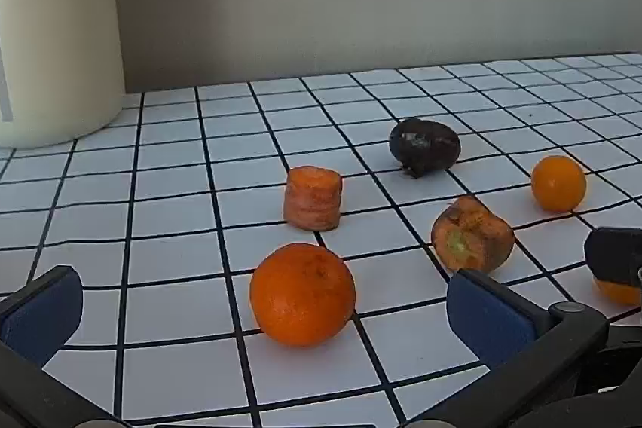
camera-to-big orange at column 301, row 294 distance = 7.6 inches.
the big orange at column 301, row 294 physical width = 1.5 inches.
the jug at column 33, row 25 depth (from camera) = 14.2 inches.
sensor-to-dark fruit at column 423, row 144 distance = 12.5 inches.
